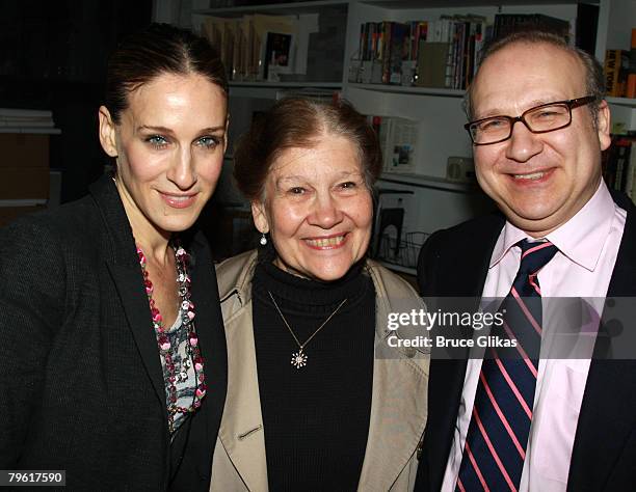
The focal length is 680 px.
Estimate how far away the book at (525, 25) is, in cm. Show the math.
Edge pixels: (493, 25), (570, 27)
Real size ≈ 38.5 cm
Size in the image = √((570 − 493)² + (27 − 25)²) = 77 px
Distance = focal length × real size / size in the image = 680 × 38.5 / 77 = 340.0 cm
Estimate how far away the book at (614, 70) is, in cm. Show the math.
Edge pixels: (616, 49), (615, 97)
Real size ≈ 21.2 cm
Size in the image = √((616 − 615)² + (97 − 49)²) = 48 px
Distance = focal length × real size / size in the image = 680 × 21.2 / 48 = 300.3 cm
